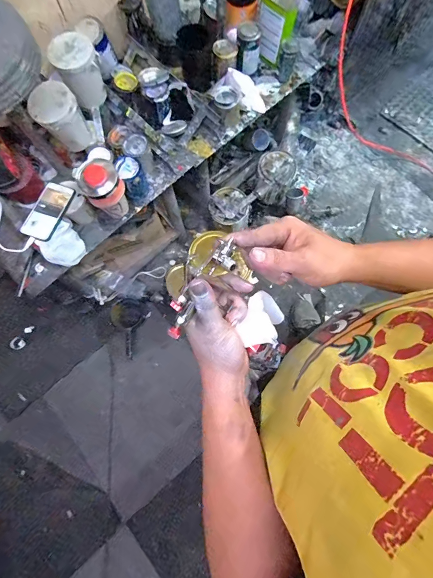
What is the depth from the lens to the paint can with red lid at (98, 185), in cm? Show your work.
Edges: (87, 160), (121, 217)
Physical size across the line of sight ≈ 17.6 cm
Size in the image = √((121 − 87)² + (217 − 160)²) = 66 px
Focal length ≈ 320 px
Depth = focal length × physical size ÷ size in the image = 320 × 17.6 ÷ 66 = 85.3 cm
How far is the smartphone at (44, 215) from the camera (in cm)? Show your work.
Edges: (64, 186), (33, 239)
Physical size across the line of sight ≈ 15.5 cm
Size in the image = √((64 − 33)² + (239 − 186)²) = 61 px
Depth = focal length × physical size ÷ size in the image = 320 × 15.5 ÷ 61 = 81.3 cm
